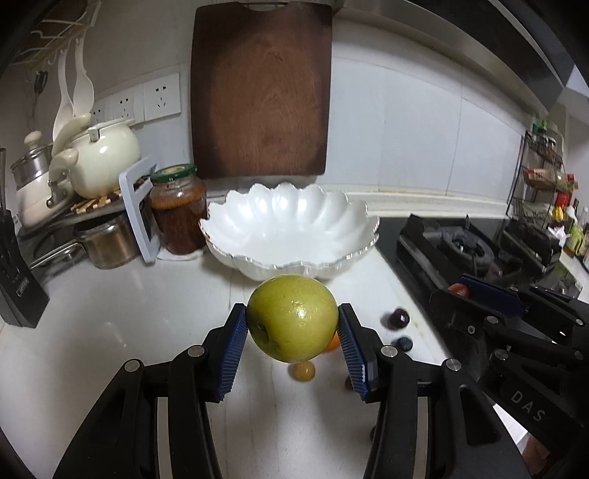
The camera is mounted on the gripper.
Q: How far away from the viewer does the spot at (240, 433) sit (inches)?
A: Maybe 6.0 in.
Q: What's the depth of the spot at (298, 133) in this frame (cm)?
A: Looks like 39.9 cm.
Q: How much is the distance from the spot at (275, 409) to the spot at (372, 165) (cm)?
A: It's about 51.4 cm.
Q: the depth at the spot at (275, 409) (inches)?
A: Close to 6.9 in.
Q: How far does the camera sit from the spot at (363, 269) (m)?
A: I'd say 0.352 m.
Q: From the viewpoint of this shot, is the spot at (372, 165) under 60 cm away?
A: Yes
